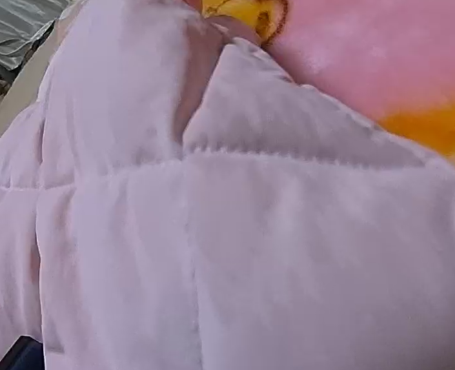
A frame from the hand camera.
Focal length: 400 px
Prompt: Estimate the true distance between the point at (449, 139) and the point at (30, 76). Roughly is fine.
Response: 119 cm

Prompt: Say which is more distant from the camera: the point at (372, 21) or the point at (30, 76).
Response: the point at (30, 76)

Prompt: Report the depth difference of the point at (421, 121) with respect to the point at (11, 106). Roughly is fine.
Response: -92 cm

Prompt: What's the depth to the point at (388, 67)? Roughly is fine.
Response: 15 cm

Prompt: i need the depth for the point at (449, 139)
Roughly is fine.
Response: 12 cm

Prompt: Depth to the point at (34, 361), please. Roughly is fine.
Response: 9 cm

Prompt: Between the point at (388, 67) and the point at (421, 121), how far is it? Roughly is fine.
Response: 3 cm

